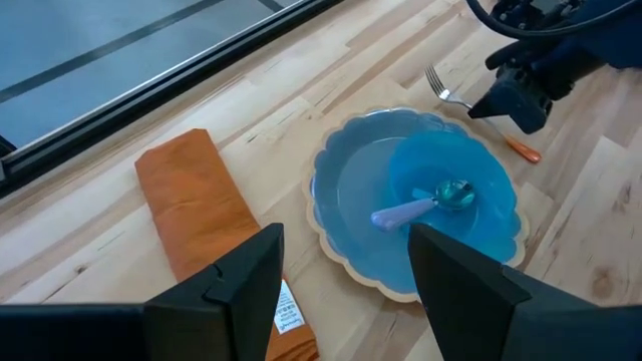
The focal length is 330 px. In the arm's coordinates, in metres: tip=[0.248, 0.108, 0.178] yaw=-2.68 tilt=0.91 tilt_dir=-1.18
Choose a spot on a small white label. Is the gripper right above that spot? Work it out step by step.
Small white label: pixel (286, 320)
Going straight down, the gripper lands at: (315, 327)
Gap right in the image ≈ -0.024 m
Gap up in the image ≈ 0.002 m
Image right, in the arm's axes = (cos(yaw), sin(yaw)) = (cos(-2.68), sin(-2.68)) = (-0.895, -0.445)
Image up, in the arm's axes = (-sin(yaw), cos(yaw)) = (0.445, -0.895)
Move = gap right * image right + gap up * image up = -0.024 * (-0.895, -0.445) + 0.002 * (0.445, -0.895) = (0.022, 0.009) m
New position = tip + move = (0.248, 0.108) + (0.022, 0.009) = (0.270, 0.117) m
Length of the move = sqrt(0.022^2 + 0.009^2) = 0.024 m
Lined up (within 0.02 m)? 0.024 >= 0.02, so no
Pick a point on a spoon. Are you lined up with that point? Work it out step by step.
Spoon: pixel (421, 205)
Going straight down, the gripper lands at: (315, 327)
Gap right in the image ≈ 0.103 m
Gap up in the image ≈ 0.112 m
Image right, in the arm's axes = (cos(yaw), sin(yaw)) = (cos(-2.68), sin(-2.68)) = (-0.895, -0.445)
Image up, in the arm's axes = (-sin(yaw), cos(yaw)) = (0.445, -0.895)
Move = gap right * image right + gap up * image up = 0.103 * (-0.895, -0.445) + 0.112 * (0.445, -0.895) = (-0.042, -0.146) m
New position = tip + move = (0.248, 0.108) + (-0.042, -0.146) = (0.206, -0.038) m
Length of the move = sqrt((-0.042)^2 + (-0.146)^2) = 0.152 m
Lined up (within 0.02 m)? 0.152 >= 0.02, so no
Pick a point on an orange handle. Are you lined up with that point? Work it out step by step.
Orange handle: pixel (523, 151)
Going straight down, the gripper lands at: (315, 327)
Gap right in the image ≈ 0.244 m
Gap up in the image ≈ 0.197 m
Image right, in the arm's axes = (cos(yaw), sin(yaw)) = (cos(-2.68), sin(-2.68)) = (-0.895, -0.445)
Image up, in the arm's axes = (-sin(yaw), cos(yaw)) = (0.445, -0.895)
Move = gap right * image right + gap up * image up = 0.244 * (-0.895, -0.445) + 0.197 * (0.445, -0.895) = (-0.131, -0.285) m
New position = tip + move = (0.248, 0.108) + (-0.131, -0.285) = (0.117, -0.177) m
Length of the move = sqrt((-0.131)^2 + (-0.285)^2) = 0.314 m
Lined up (within 0.02 m)? 0.314 >= 0.02, so no
